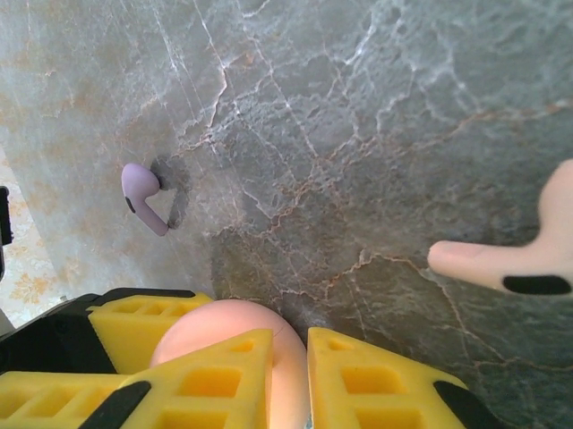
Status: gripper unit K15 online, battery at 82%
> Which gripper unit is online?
K15
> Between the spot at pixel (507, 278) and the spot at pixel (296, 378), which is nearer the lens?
spot at pixel (507, 278)
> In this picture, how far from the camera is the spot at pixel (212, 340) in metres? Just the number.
0.096
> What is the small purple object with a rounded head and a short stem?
a wireless earbud
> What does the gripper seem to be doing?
handling a smooth, rounded pink object
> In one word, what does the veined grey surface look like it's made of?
marble
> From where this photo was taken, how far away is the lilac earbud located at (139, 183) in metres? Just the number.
0.136
